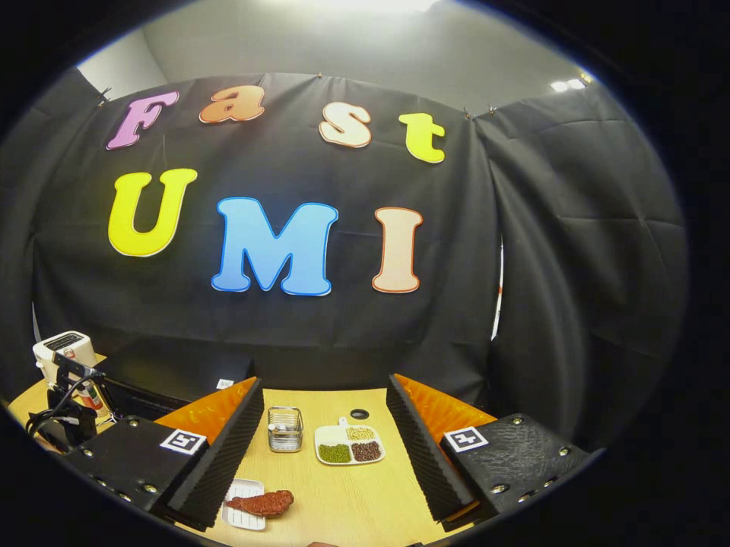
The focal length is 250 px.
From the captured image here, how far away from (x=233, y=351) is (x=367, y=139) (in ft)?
2.92

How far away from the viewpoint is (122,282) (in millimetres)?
451

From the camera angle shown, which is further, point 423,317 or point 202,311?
point 423,317

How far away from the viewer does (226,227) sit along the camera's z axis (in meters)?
0.58

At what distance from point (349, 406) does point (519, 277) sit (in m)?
0.71

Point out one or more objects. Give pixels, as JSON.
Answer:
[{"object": "small white tray", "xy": [242, 514]}]

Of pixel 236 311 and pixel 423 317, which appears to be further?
pixel 423 317

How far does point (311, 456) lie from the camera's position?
373 mm

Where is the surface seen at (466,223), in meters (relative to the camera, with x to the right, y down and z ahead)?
(0.385, -0.208, 0.842)

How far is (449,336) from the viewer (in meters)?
0.80

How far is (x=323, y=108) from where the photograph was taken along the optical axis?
0.66 m

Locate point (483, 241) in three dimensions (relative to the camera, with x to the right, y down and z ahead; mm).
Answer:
(449, -137, 836)

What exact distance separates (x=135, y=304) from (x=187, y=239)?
0.940ft

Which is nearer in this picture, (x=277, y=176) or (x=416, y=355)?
(x=277, y=176)

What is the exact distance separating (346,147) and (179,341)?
33.47 inches

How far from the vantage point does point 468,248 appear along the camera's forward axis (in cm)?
83.4

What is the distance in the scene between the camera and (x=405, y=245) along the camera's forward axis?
777 mm

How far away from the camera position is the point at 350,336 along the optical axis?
0.71 metres
